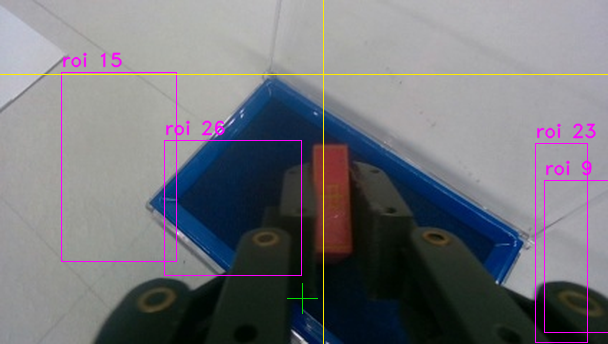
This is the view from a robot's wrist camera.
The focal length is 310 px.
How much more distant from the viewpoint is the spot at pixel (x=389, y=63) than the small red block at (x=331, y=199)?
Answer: Close to 8.1 cm.
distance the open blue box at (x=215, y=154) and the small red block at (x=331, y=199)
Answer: It's about 7.0 cm.
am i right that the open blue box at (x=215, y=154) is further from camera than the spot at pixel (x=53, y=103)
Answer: nope
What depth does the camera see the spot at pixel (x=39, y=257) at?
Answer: Close to 14.4 cm.
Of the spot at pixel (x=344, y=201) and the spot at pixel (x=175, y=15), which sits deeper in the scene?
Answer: The spot at pixel (x=175, y=15) is deeper.
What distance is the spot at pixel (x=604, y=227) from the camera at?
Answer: 13.9 cm.
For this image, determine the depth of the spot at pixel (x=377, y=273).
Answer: 7.5 cm, roughly.
